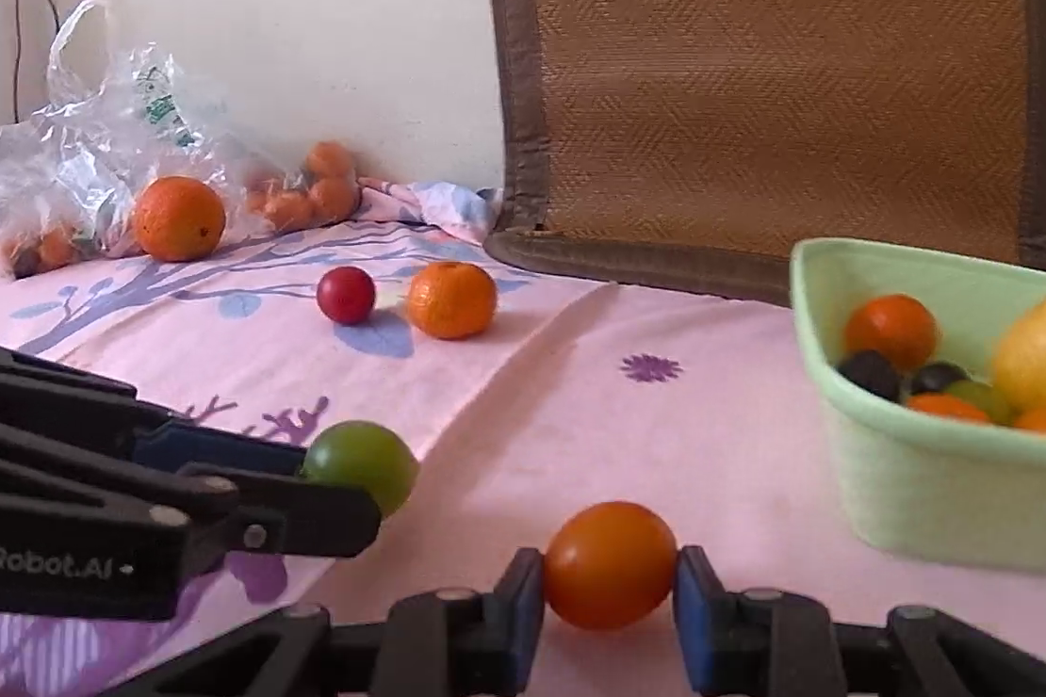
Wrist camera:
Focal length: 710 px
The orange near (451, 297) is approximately 1.7 inches in width.
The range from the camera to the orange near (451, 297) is 12.0 inches.
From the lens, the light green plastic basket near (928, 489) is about 6.6 inches away.
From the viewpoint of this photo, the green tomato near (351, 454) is 7.0 inches away.
